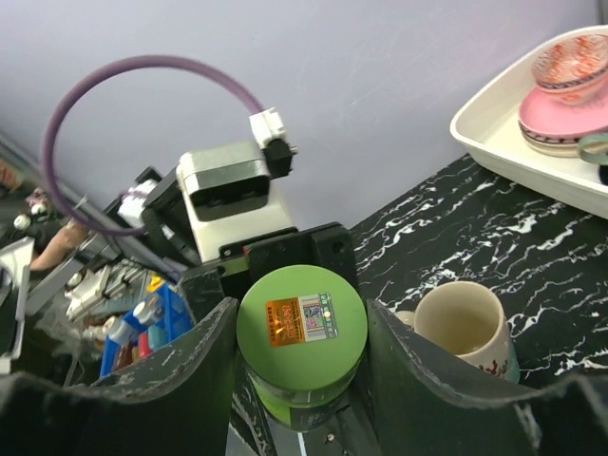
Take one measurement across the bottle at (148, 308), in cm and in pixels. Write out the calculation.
Physical size ≈ 4.8 cm
Edge pixels: (143, 301), (158, 321)
Size in the image = √((158 − 143)² + (321 − 301)²) = 25 px
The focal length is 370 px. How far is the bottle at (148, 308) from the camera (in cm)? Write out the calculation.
Depth = focal length × physical size / size in the image = 370 × 4.8 / 25 = 71.0 cm
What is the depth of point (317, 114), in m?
0.711
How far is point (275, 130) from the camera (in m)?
0.194
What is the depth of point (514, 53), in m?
0.714
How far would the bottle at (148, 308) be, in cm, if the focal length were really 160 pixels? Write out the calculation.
Depth = focal length × physical size / size in the image = 160 × 4.8 / 25 = 30.7 cm
